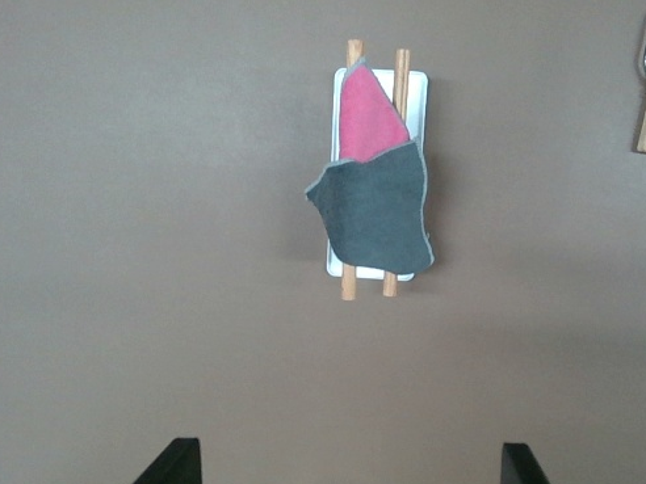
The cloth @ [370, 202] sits 486 mm from the camera.
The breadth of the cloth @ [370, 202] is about 100 mm.
